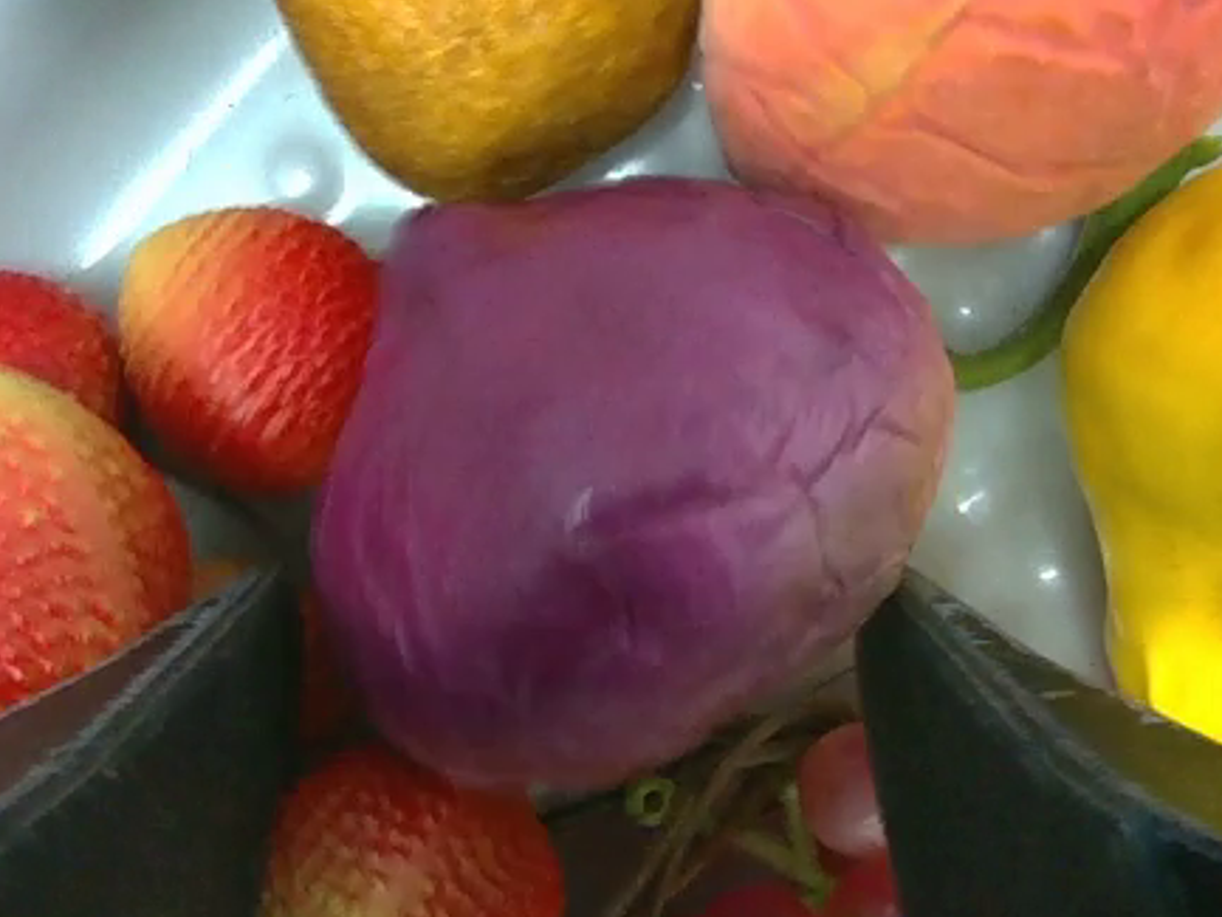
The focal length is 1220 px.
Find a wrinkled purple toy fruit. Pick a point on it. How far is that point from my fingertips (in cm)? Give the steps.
Where the fingertips would meet: at (574, 597), depth ≈ 14.9 cm
Wrinkled purple toy fruit: at (613, 472), depth ≈ 11.1 cm
Forward = object depth - fingertip depth = 11.1 - 14.9 = -3.8 cm
Right of the fingertips ≈ 0.4 cm
Down from the fingertips ≈ -1.6 cm
Distance = sqrt(forward^2 + right^2 + down^2) = sqrt((-3.8)^2 + 0.4^2 + (-1.6)^2) = 4.1 cm
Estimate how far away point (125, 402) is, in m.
0.155
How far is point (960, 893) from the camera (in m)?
0.109
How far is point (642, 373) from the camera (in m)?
0.114
